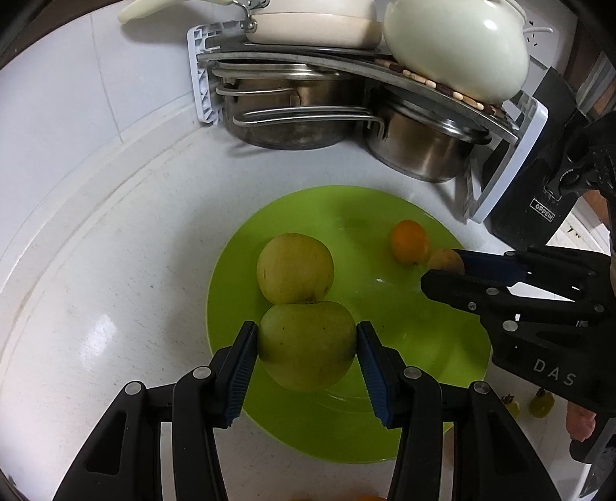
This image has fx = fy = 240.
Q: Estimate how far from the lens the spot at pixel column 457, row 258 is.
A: 13.0 cm.
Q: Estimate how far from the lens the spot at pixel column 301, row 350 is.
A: 9.5 cm.
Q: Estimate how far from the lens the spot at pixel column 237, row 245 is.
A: 17.7 cm.
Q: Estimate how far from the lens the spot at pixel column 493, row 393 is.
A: 5.3 cm.
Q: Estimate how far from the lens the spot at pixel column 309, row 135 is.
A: 27.3 cm.
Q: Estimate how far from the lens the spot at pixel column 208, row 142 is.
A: 29.9 cm.
